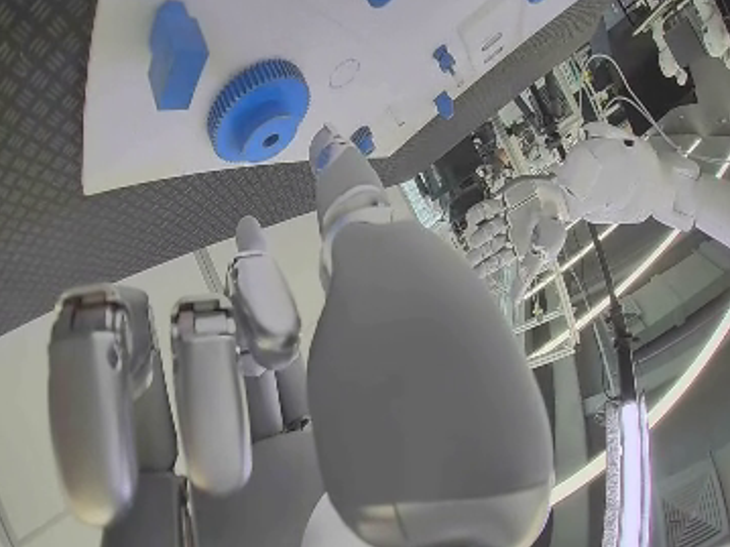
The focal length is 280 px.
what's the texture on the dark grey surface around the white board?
raised diamond-plate style tread pattern
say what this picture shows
A grey robot hand is held close to the camera near a white board with blue parts on it, with other robotic hands in the background.
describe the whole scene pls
A grey robotic hand fills the foreground, with its fingers near a white board holding blue parts, including a toothed gear. The board sits on a dark textured surface. On the right are another robotic hand and arm, cluttered equipment and curved bright light strips.
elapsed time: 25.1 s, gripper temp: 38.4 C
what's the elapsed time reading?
The elapsed time is 25.1 s.
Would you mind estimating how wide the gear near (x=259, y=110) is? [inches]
Around 2.1 inches, I'd say.
